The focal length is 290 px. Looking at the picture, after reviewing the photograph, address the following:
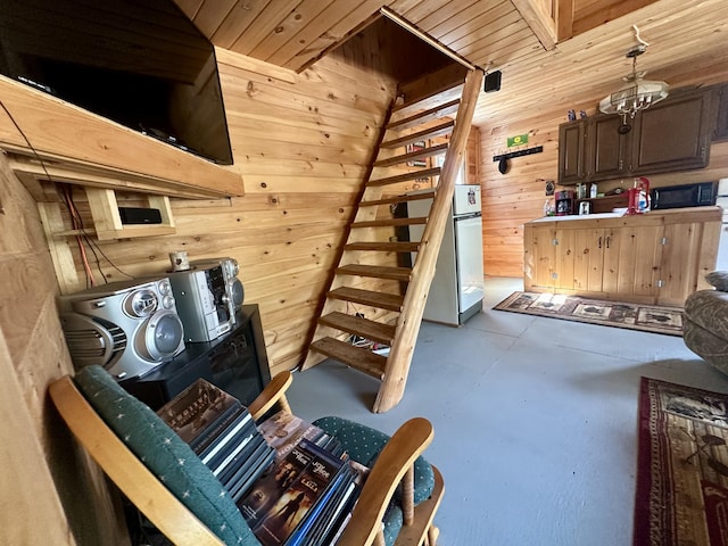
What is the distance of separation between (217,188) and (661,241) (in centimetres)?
413

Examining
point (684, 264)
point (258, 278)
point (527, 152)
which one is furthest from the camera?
point (527, 152)

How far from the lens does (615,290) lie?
11.0 feet

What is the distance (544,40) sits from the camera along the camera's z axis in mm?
2098

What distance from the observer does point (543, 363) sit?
2217 millimetres

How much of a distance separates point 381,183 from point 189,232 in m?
1.62

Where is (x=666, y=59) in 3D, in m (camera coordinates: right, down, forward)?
(3.14, -2.22, 3.04)

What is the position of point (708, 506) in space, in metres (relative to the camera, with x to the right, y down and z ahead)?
(1.30, 0.88, 1.10)

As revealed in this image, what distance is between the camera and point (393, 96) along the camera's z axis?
3.08 meters

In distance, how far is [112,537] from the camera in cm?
71

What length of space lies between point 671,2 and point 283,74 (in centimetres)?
287

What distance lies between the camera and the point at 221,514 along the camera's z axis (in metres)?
0.45

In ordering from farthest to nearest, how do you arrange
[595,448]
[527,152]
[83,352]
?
1. [527,152]
2. [595,448]
3. [83,352]

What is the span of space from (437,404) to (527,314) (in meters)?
1.94

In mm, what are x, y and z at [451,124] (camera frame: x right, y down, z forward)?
(705, -1203, 2369)

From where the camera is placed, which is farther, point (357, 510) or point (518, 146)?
point (518, 146)

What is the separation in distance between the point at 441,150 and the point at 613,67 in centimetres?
249

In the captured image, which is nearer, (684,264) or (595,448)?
(595,448)

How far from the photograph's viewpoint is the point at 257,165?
6.95 ft

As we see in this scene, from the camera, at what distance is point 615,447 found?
4.63 feet

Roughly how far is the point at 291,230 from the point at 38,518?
209 centimetres

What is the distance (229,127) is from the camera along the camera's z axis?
1974 millimetres

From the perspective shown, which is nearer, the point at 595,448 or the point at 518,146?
the point at 595,448
